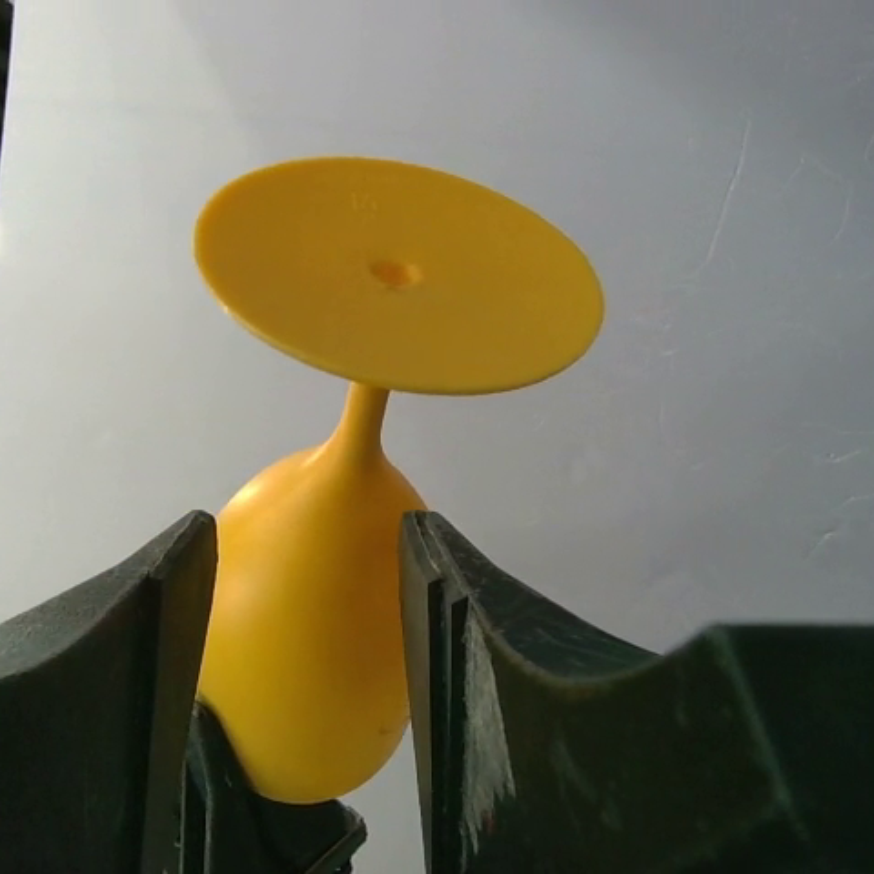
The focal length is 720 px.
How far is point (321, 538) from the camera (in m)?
0.167
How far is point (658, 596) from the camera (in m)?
0.555
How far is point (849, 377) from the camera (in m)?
0.515
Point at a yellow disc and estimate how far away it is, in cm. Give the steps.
Position in the image: (394, 274)
Edge pixels: (196, 226), (599, 326)
Apparent size = sqrt((599 - 196)**2 + (326 - 226)**2) = 415 px
Real size ~ 7.2 cm
Distance = focal length * real size / apparent size = 720 * 7.2 / 415 = 12.5 cm
